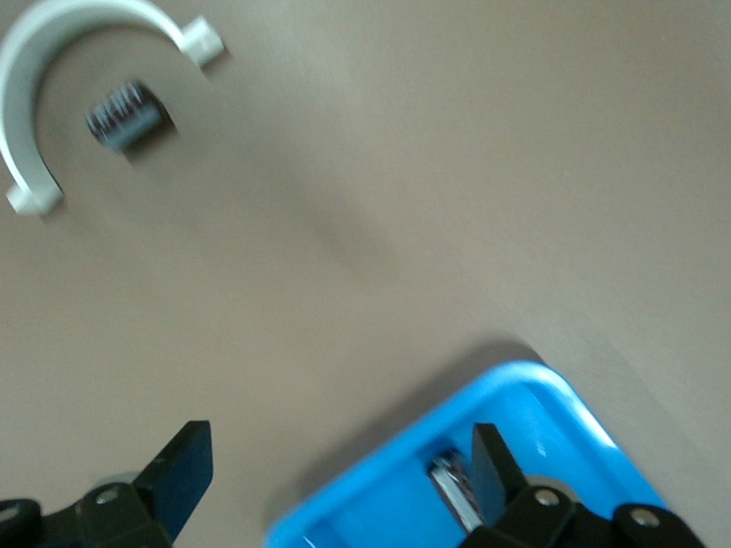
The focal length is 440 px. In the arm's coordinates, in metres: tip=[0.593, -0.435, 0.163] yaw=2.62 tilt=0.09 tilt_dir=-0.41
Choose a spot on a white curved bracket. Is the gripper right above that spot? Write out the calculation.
White curved bracket: pixel (49, 23)
Going straight down, the gripper lands at: (376, 339)
Error right in the image ≈ -0.229 m
Error up in the image ≈ 0.234 m
Image right, in the arm's axes = (cos(yaw), sin(yaw)) = (cos(2.62), sin(2.62)) = (-0.867, 0.498)
Image up, in the arm's axes = (-sin(yaw), cos(yaw)) = (-0.498, -0.867)
Move = error right * image right + error up * image up = -0.229 * (-0.867, 0.498) + 0.234 * (-0.498, -0.867) = (0.082, -0.317) m
Target = tip + move = (0.593, -0.435) + (0.082, -0.317) = (0.675, -0.752) m
Distance to move = sqrt(0.082^2 + (-0.317)^2) = 0.327 m
Lined up (within 0.02 m)? 0.327 >= 0.02, so no
